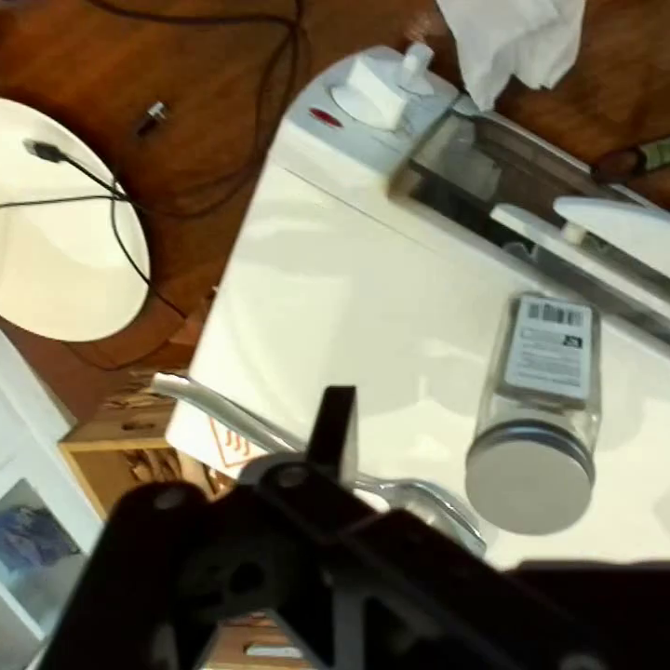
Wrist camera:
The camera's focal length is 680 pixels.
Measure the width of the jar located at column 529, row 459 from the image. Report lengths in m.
0.042 meters.
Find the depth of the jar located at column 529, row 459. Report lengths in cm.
22.3 centimeters.
